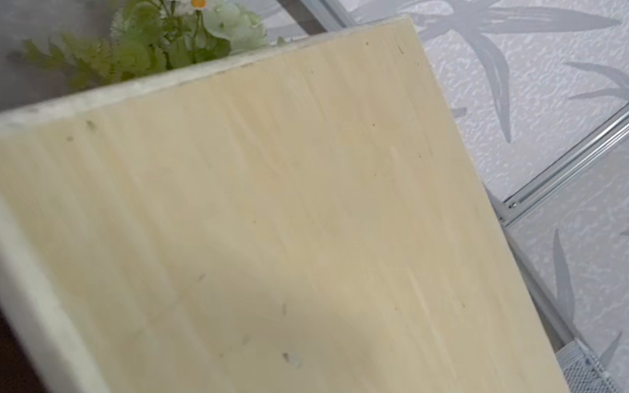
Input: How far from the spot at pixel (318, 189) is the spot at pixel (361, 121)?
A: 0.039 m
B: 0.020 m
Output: A
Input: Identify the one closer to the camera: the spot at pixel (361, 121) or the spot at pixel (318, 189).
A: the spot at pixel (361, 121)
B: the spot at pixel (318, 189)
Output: B
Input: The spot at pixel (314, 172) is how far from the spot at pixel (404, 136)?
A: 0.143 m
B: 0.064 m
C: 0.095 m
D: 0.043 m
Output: B
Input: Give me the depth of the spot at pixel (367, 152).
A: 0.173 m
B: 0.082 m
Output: A
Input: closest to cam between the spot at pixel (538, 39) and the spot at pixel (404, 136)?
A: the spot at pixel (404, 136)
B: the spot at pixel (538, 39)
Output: A
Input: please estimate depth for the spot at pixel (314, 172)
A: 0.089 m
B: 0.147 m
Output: B
